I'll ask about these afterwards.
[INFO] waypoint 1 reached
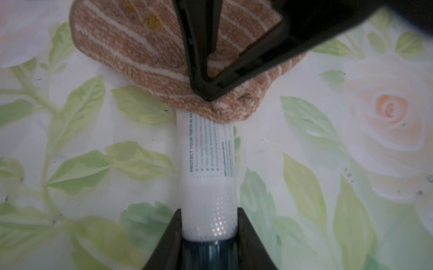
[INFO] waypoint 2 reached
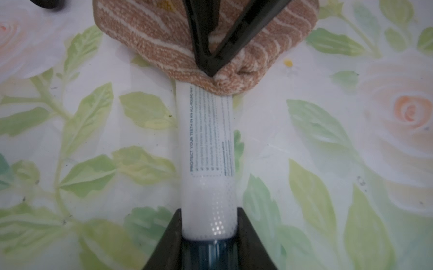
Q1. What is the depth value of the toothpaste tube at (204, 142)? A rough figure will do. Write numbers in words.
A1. Four inches

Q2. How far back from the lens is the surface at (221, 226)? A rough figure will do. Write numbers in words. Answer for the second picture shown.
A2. Three inches

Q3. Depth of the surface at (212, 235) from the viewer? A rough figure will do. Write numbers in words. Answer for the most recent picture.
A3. Three inches

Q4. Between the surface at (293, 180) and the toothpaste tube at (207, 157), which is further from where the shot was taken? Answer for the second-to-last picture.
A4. The surface at (293, 180)

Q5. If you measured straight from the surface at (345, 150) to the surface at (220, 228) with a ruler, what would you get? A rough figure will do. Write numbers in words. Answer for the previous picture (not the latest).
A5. Four inches

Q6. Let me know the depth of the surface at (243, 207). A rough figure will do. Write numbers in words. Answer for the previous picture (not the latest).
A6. Four inches

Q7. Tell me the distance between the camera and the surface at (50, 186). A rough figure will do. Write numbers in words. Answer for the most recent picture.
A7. Four inches

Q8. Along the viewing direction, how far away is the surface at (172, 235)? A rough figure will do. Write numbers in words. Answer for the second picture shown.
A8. Three inches

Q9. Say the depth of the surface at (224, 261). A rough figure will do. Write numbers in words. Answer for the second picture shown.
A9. Three inches

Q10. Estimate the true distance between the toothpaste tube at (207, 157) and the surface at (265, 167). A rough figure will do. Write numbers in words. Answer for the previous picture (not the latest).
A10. Two inches

